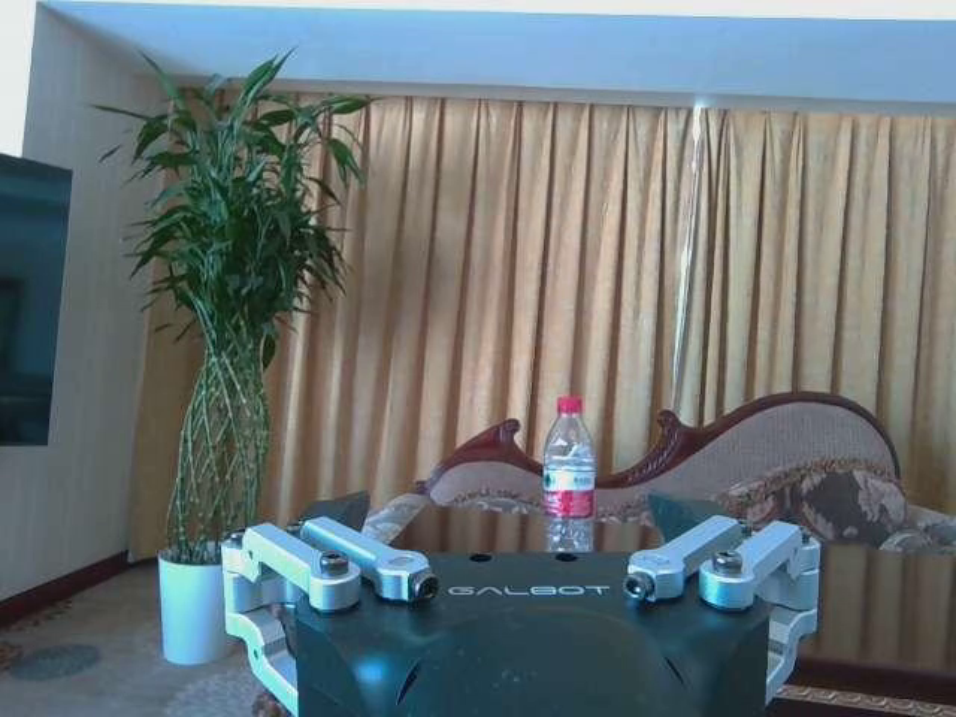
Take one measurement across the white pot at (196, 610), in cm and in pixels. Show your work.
Physical size: about 34.4 cm
Edge pixels: (194, 565), (199, 663)
Apparent size = sqrt((199 - 194)^2 + (663 - 565)^2) = 98 px
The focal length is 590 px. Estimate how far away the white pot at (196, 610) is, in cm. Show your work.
Distance from the camera = focal length * physical size / apparent size = 590 * 34.4 / 98 = 207.1 cm
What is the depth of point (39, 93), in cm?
214.2
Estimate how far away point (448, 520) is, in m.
0.92
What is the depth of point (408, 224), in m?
2.77
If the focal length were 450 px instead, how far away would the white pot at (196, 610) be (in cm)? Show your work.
Distance from the camera = focal length * physical size / apparent size = 450 * 34.4 / 98 = 158.0 cm
